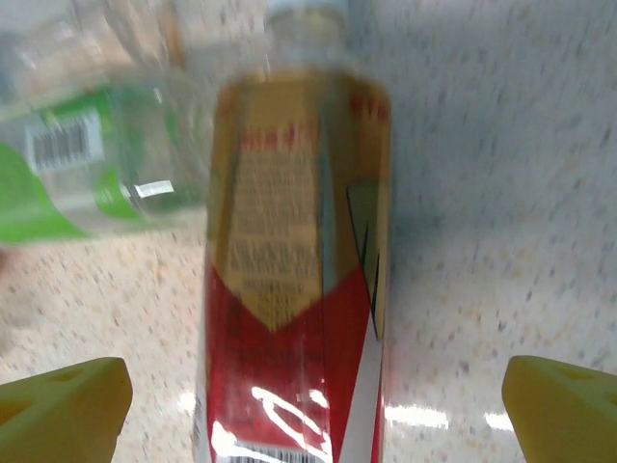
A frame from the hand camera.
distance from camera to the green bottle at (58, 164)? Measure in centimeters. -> That's 13.9 cm.
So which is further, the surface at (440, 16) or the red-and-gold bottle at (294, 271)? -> The farther one is the surface at (440, 16).
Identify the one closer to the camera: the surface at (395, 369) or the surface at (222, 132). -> It's the surface at (222, 132).
